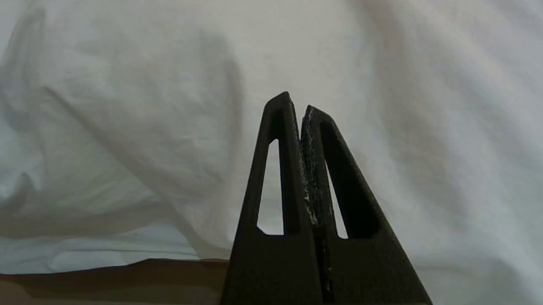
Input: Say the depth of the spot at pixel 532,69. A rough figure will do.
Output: 0.28 metres
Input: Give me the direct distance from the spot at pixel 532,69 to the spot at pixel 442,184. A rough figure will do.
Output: 0.11 metres
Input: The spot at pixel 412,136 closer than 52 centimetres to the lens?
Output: yes
